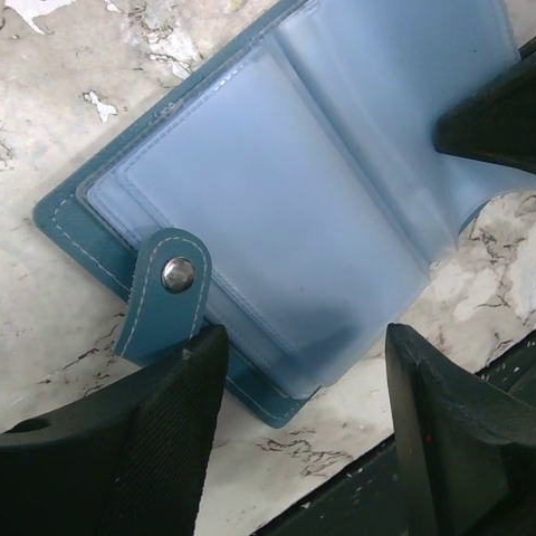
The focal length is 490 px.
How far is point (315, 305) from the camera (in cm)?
15.8
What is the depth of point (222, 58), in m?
0.137
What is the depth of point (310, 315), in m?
0.158
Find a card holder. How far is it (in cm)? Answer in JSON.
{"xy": [280, 161], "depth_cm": 14.3}
